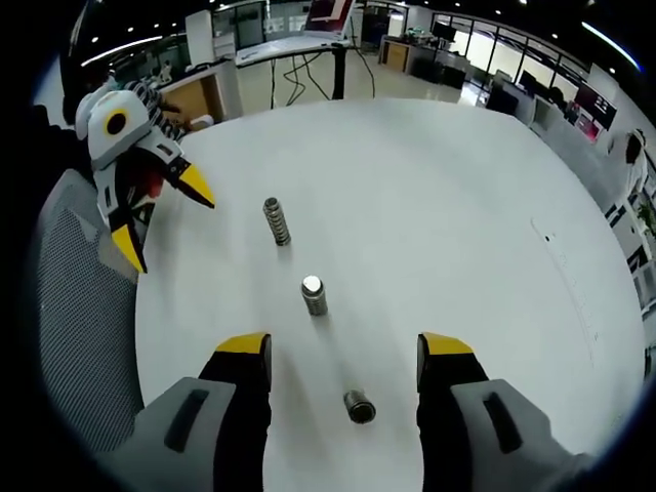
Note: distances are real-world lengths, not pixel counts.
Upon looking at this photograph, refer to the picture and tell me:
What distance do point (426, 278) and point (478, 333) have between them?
0.080 metres

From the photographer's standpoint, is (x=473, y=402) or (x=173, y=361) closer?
(x=473, y=402)

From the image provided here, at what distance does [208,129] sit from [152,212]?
258mm

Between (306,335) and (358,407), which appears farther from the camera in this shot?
(306,335)

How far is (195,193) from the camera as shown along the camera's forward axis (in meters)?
0.167

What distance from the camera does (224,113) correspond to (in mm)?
1833

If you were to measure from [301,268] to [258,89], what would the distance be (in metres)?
3.259

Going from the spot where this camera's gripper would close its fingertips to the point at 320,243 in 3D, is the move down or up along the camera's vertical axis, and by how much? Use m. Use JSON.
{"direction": "up", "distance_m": 0.063}

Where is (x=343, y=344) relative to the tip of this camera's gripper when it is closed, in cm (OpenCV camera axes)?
(0.2, 2.2, 4.2)

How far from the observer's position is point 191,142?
369 millimetres

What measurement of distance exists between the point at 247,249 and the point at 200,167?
21.9cm

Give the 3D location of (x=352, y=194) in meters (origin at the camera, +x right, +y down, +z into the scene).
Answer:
(0.020, -0.062, 0.265)

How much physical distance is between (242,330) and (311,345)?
0.209ft

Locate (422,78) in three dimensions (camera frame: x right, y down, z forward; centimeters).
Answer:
(169.2, -323.9, 308.8)

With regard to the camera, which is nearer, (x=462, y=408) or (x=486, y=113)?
(x=462, y=408)

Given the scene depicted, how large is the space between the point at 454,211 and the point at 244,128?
1.370ft

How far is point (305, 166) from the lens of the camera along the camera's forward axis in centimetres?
29.8

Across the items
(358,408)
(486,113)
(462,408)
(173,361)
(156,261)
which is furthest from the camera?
(486,113)

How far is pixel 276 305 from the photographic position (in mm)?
186

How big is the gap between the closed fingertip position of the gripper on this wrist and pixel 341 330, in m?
0.051

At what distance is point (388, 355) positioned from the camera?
162 millimetres

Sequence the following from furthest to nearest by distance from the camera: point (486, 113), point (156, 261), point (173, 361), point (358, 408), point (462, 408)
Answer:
point (486, 113), point (156, 261), point (173, 361), point (358, 408), point (462, 408)

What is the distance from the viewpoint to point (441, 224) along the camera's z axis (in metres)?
0.241

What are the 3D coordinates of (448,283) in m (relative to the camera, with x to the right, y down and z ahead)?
(0.114, 0.040, 0.198)

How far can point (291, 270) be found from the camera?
8.15 inches

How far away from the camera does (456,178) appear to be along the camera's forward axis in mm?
294

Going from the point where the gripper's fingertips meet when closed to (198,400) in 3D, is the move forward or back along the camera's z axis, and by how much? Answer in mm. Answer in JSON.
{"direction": "back", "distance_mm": 79}
